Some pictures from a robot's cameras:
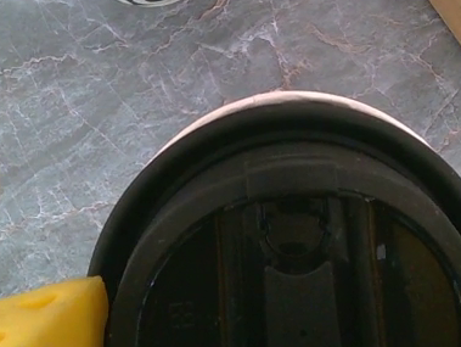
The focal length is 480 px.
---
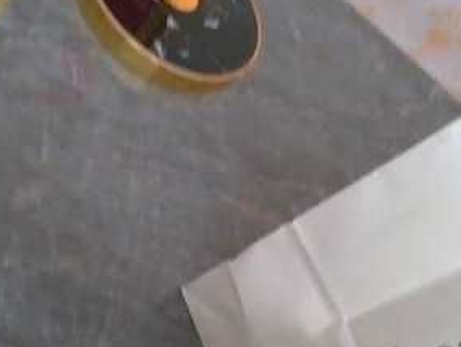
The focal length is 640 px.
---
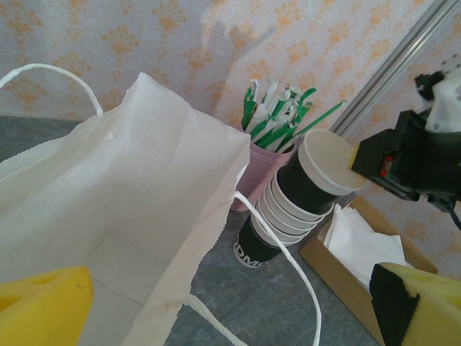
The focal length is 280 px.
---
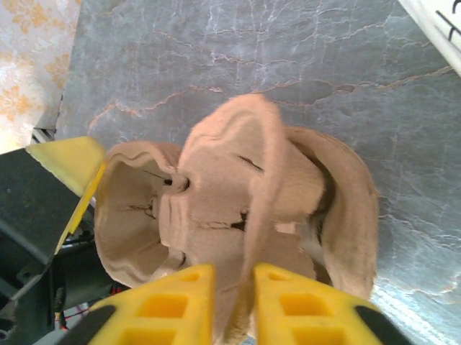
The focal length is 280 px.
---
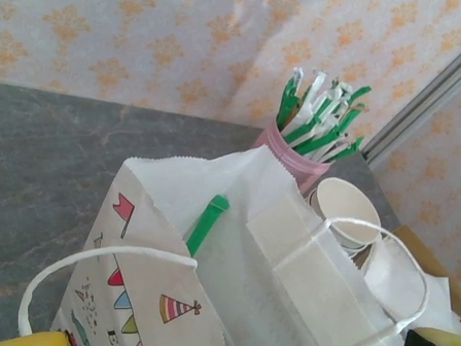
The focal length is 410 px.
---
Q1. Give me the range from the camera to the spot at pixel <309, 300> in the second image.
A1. 322 millimetres.

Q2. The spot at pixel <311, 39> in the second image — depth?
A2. 610 millimetres.

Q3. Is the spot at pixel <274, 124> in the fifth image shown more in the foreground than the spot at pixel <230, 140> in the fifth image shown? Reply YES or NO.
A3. YES.

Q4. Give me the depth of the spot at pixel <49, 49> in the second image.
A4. 418 millimetres.

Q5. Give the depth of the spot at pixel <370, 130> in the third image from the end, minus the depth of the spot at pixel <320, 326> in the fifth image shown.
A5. 509 millimetres.

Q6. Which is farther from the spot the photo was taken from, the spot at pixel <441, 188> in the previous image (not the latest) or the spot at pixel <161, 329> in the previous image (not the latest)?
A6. The spot at pixel <441, 188> in the previous image (not the latest).

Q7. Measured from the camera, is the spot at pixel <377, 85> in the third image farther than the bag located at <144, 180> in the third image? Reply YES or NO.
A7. YES.

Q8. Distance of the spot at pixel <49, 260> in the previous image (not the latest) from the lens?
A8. 138 millimetres.

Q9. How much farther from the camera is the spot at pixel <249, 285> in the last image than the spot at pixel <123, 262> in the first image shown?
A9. 224 millimetres.

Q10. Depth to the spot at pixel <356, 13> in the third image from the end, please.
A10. 581 millimetres.

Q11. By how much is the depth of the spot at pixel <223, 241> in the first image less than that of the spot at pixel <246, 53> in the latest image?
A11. 584 millimetres.

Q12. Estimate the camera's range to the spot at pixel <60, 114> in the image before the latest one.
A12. 425 millimetres.

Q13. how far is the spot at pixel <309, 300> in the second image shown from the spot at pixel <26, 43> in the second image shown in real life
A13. 243 millimetres.

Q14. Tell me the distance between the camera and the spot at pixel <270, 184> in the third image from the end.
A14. 388 millimetres.

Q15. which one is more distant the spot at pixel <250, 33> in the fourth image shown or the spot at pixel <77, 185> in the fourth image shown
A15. The spot at pixel <250, 33> in the fourth image shown.

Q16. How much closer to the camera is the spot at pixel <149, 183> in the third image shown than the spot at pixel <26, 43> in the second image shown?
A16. 89 millimetres.

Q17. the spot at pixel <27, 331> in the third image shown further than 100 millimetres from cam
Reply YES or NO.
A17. NO.

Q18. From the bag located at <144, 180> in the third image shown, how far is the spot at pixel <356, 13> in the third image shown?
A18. 560 millimetres.

